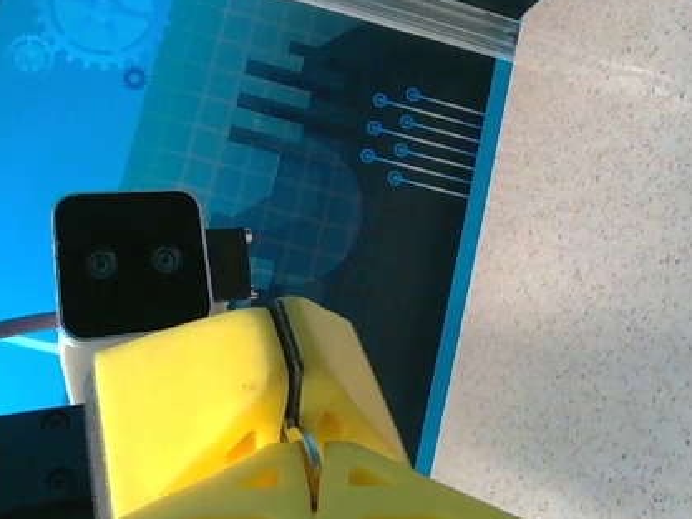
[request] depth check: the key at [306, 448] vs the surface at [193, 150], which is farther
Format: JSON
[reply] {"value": "surface at [193, 150]"}
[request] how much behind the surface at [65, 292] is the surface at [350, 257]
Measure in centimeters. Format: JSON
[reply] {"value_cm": 61.4}
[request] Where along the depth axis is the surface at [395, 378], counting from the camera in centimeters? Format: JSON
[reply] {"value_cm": 78.6}
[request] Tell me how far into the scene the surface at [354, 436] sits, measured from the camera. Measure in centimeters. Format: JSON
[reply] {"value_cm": 9.7}
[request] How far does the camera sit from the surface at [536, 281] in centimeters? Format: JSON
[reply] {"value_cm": 57.8}
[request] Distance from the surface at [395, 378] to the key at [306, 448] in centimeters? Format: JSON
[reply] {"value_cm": 70.9}
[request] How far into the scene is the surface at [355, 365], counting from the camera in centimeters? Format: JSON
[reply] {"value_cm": 10.9}
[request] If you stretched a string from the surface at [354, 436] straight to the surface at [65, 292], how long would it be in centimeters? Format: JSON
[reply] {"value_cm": 10.8}
